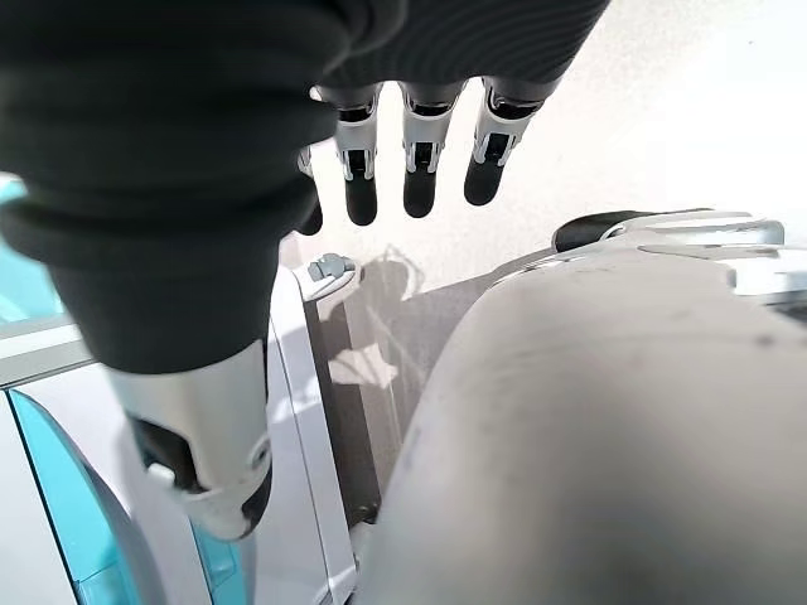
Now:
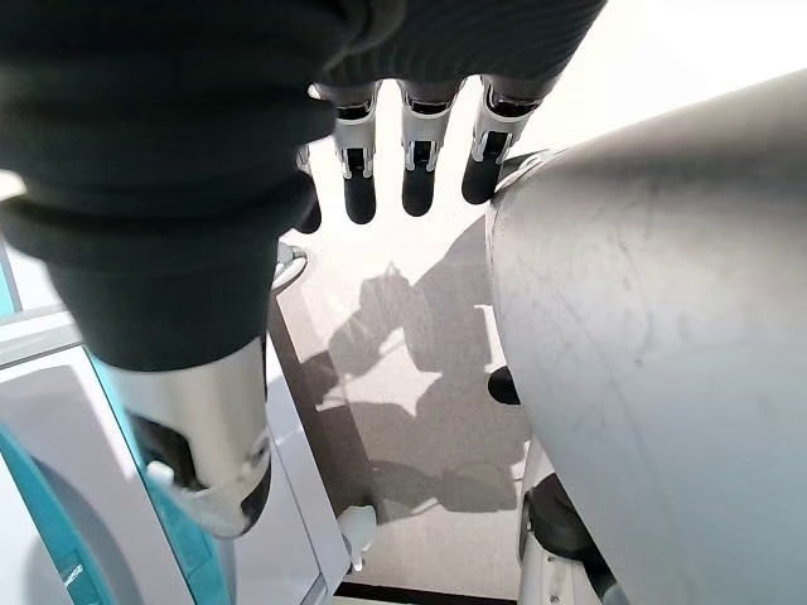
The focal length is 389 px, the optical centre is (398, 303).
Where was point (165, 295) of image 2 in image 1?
on the gripper
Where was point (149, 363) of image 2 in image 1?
on the gripper
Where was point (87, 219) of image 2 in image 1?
on the gripper
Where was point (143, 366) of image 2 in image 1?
on the gripper
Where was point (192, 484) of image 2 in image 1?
on the gripper
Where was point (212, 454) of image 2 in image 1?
on the gripper
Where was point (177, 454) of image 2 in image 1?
on the gripper
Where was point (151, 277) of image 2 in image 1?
on the gripper
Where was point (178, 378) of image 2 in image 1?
on the gripper
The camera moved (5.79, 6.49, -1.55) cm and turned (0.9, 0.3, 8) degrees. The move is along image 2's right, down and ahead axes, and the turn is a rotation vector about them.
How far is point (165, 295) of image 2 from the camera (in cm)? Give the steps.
Match in image 1: it moves with the camera, so can't triangulate
Depth: about 5.2 cm
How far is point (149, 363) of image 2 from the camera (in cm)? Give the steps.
Match in image 1: it moves with the camera, so can't triangulate
Depth: about 5.7 cm
